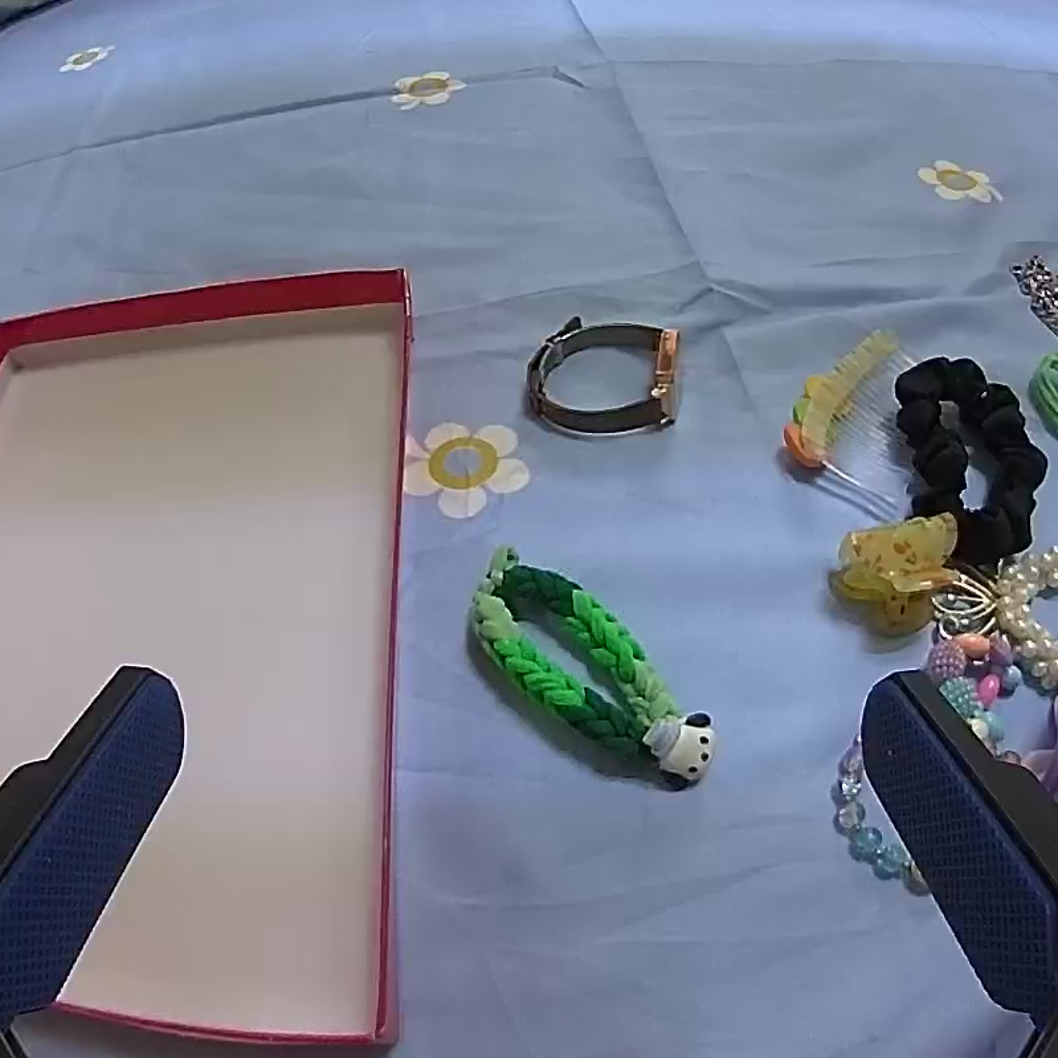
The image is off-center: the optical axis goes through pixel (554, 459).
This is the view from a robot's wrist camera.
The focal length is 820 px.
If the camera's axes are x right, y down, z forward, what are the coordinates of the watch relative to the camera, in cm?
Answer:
(4.3, -1.0, 30.7)
